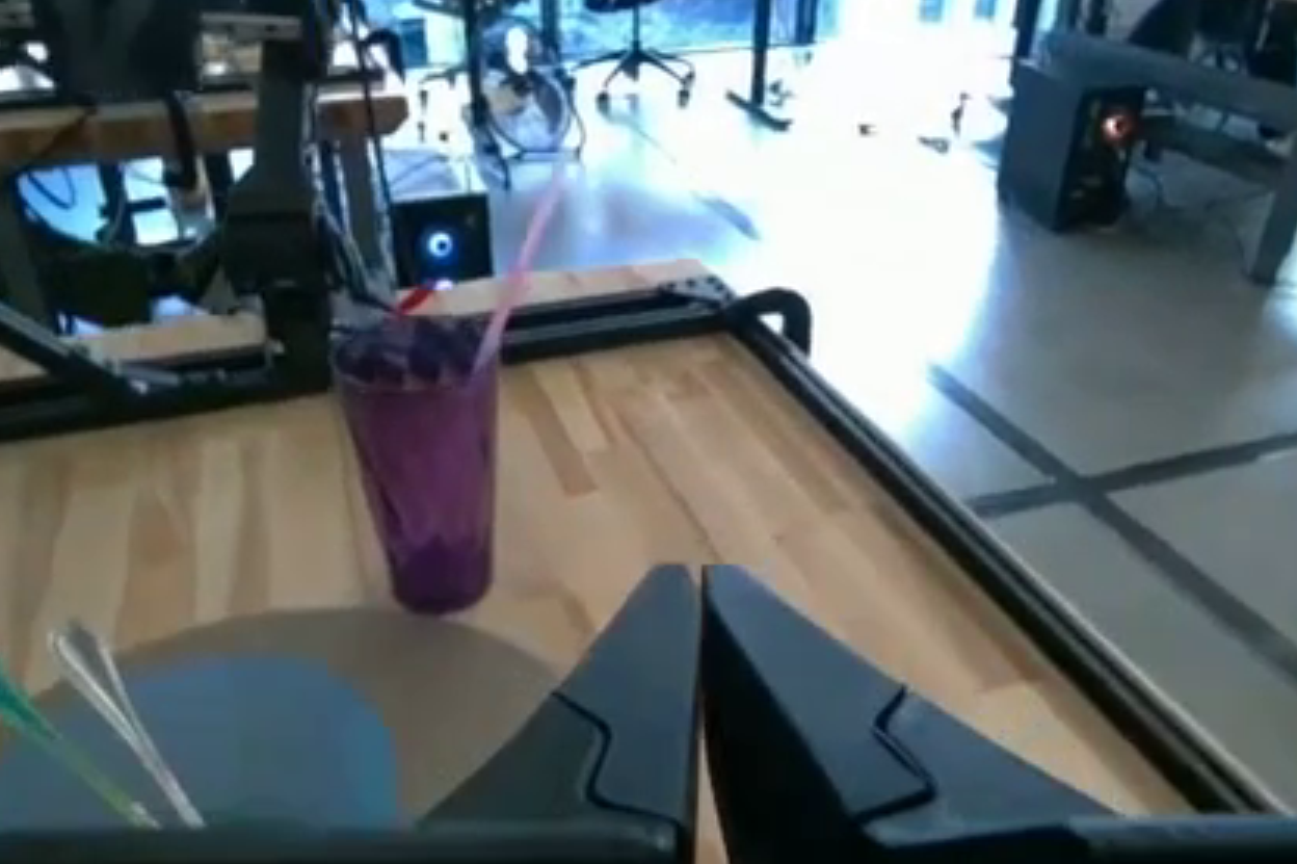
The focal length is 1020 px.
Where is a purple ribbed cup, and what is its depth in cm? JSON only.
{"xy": [416, 391], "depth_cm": 50.8}
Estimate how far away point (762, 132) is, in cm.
448.3
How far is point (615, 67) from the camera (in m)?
4.95
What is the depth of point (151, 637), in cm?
57.9
